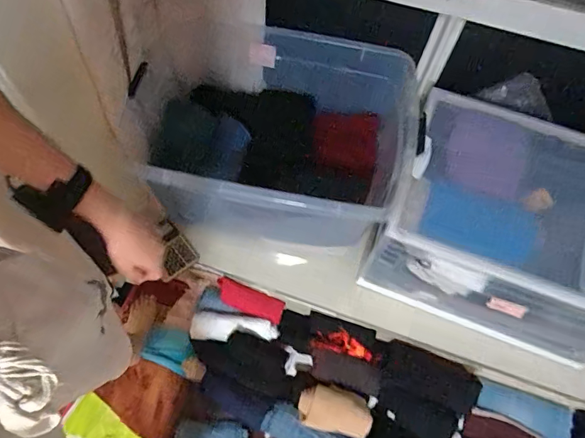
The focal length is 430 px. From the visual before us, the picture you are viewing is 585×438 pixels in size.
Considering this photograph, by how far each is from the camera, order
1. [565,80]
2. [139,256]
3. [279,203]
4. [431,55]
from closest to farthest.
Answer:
1. [139,256]
2. [279,203]
3. [565,80]
4. [431,55]

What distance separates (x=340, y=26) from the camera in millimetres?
1280

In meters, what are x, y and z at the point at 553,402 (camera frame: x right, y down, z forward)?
(0.713, 0.503, 1.187)

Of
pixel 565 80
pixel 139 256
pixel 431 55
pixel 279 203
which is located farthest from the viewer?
pixel 431 55

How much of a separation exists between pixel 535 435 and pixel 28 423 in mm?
1266

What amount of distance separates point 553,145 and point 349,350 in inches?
30.85

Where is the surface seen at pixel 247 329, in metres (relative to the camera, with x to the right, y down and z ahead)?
(-0.131, 0.323, 1.235)

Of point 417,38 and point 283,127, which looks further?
point 283,127

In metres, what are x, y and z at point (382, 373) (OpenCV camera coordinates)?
(0.255, 0.437, 1.215)

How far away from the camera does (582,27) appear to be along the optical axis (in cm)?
100.6

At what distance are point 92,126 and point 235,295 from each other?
2.037 feet

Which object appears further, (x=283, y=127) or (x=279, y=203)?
(x=283, y=127)

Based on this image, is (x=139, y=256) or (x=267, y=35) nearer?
(x=139, y=256)

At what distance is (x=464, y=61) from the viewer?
121.0cm

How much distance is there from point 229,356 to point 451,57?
42.49 inches

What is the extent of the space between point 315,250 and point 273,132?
393mm

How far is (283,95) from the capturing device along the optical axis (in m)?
1.350

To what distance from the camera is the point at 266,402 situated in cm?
118.5

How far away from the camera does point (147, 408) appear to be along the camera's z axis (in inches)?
49.53

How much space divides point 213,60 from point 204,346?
2.857 feet

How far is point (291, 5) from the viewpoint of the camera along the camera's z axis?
4.237ft

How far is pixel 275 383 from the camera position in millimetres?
1221

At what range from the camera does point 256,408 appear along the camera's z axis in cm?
118.4
